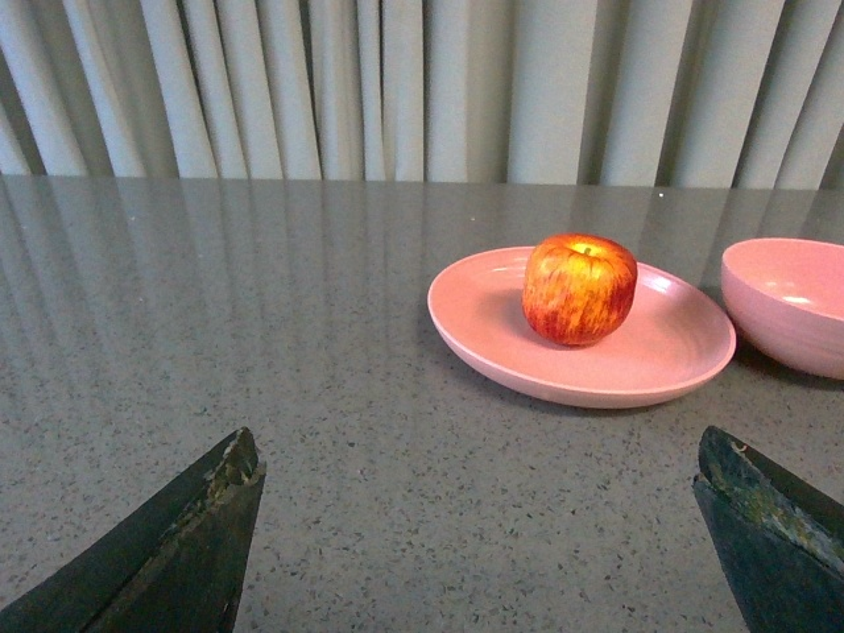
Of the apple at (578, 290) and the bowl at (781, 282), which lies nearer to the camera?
apple
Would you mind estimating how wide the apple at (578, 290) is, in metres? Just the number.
0.067
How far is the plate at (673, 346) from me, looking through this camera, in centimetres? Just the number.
34.5
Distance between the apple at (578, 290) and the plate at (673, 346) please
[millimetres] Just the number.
90
